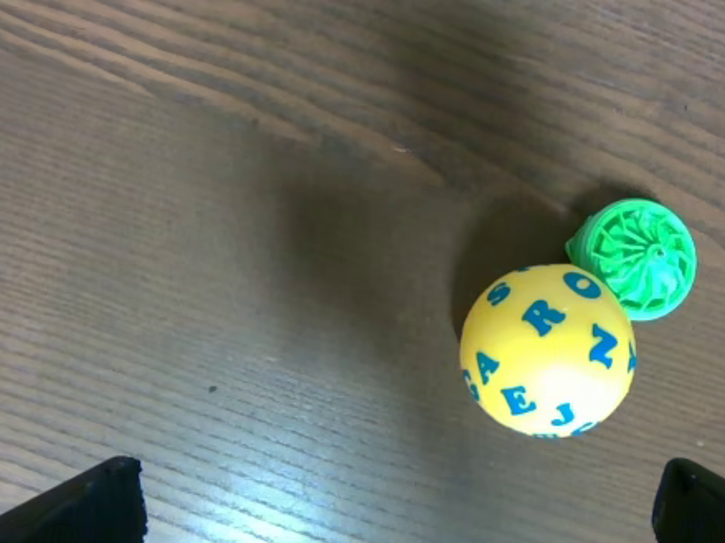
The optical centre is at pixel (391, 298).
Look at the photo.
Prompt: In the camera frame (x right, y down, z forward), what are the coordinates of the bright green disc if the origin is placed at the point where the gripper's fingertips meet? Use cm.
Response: (9.9, -5.6, 12.4)

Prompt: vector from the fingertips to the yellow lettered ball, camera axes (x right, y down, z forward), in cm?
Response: (5.3, -2.2, 8.6)

